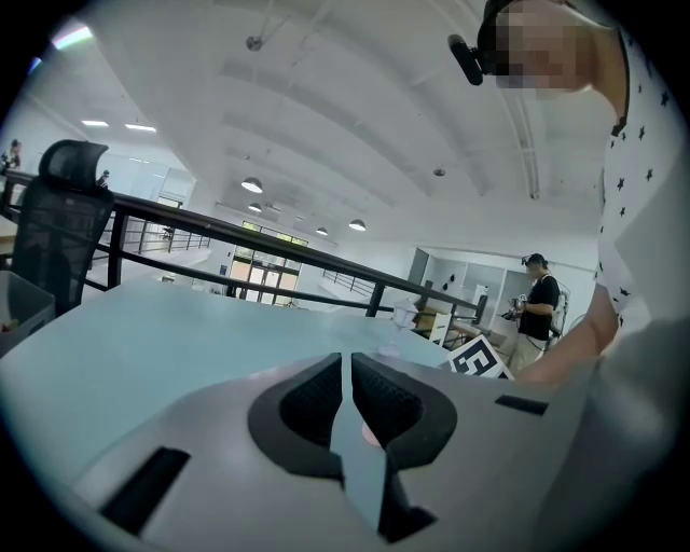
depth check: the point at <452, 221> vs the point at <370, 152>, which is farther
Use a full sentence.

Seen from the camera, of the point at <452, 221> and the point at <370, 152> the further one is the point at <452, 221>.

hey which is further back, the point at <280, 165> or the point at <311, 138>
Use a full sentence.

Between the point at <280, 165> and the point at <311, 138>, the object deeper in the scene is the point at <280, 165>.

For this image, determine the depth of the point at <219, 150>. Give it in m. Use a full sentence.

The depth of the point at <219, 150> is 3.14 meters.

